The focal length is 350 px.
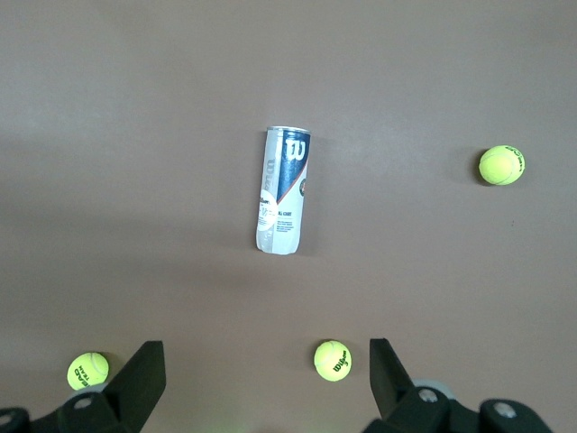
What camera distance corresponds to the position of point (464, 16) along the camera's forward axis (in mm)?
591

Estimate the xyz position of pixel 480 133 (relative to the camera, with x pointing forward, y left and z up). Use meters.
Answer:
(0.615, -0.338, 0.149)

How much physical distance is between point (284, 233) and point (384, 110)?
0.921 feet

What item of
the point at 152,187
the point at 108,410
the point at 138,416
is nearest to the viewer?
the point at 108,410

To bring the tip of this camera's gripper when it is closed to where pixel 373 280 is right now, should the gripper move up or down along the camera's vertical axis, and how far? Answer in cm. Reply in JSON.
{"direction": "down", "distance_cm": 5.7}

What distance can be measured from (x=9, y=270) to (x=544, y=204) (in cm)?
101.3

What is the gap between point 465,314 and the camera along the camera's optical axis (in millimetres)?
655

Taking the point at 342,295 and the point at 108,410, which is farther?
the point at 342,295

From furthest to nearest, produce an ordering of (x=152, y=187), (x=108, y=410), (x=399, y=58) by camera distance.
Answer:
(x=152, y=187)
(x=399, y=58)
(x=108, y=410)

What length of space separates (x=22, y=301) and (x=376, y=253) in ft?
2.269

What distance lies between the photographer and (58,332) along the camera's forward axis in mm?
683

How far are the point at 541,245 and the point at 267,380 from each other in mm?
575

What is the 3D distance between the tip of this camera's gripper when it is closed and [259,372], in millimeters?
575

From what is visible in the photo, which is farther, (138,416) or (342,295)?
(342,295)

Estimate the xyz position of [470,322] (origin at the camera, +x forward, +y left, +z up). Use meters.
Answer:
(0.657, -0.341, -0.198)

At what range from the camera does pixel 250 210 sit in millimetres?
646

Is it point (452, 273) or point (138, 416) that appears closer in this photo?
point (138, 416)

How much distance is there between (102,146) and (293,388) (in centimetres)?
58.7

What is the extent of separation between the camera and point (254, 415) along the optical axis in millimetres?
694

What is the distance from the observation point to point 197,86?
2.032 ft

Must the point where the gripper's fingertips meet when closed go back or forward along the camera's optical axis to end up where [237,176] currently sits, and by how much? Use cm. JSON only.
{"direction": "forward", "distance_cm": 47.5}

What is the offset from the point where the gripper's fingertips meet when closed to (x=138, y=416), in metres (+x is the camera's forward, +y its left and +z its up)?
(-0.038, 0.044, -0.012)

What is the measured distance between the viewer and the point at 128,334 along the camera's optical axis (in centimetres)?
68.0

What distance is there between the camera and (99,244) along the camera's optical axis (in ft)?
2.165

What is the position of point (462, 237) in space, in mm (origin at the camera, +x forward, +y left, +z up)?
(638, -317, -36)

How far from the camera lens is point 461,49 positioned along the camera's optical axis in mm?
598

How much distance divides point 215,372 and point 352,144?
511mm
